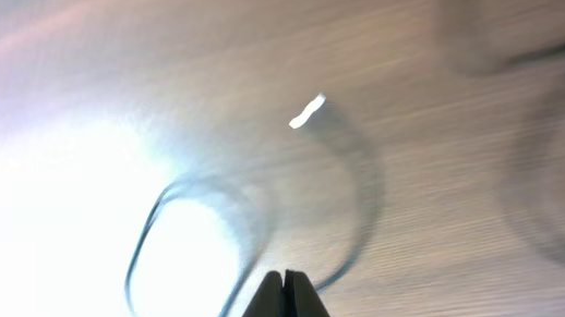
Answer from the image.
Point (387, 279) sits 251 mm from the camera.
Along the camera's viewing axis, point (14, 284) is 342 mm out.
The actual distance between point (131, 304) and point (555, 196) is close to 336 mm.
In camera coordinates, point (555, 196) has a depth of 230 mm.
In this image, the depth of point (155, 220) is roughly 309 mm.
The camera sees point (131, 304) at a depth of 305 mm.
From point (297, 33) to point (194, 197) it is 163 mm.
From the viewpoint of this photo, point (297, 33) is 295 mm away.
